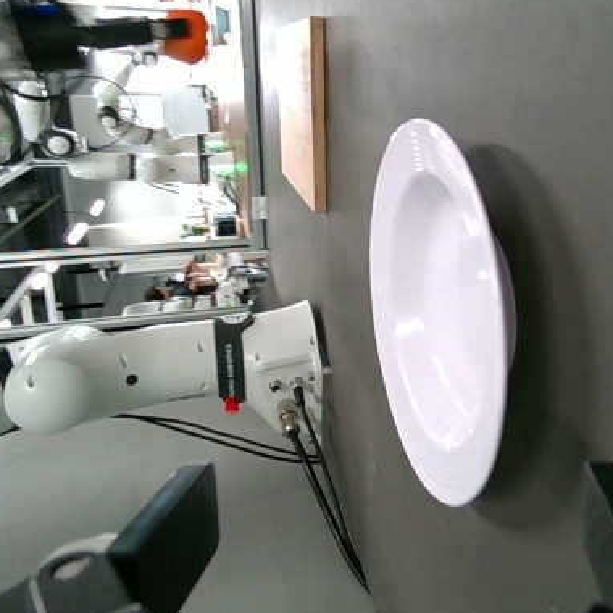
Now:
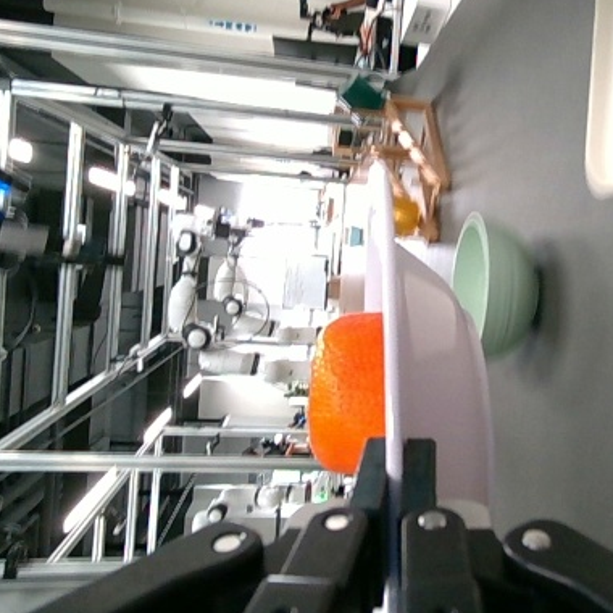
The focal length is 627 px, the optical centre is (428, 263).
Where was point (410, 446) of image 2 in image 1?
on the gripper
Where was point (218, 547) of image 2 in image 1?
on the gripper
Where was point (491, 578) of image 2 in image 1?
on the gripper
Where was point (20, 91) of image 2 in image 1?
out of view
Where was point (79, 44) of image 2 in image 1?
out of view
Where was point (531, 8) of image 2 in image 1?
out of view
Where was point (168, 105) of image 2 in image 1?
out of view
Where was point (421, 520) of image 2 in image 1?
on the gripper
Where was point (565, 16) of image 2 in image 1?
out of view
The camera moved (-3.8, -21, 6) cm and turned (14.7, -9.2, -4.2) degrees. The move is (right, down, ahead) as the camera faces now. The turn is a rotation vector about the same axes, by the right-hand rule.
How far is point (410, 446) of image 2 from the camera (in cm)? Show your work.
In image 1: it moves with the camera, so can't triangulate
Depth by eye ≈ 15.3 cm
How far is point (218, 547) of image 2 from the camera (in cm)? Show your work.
In image 1: it moves with the camera, so can't triangulate
Depth by eye ≈ 10.8 cm
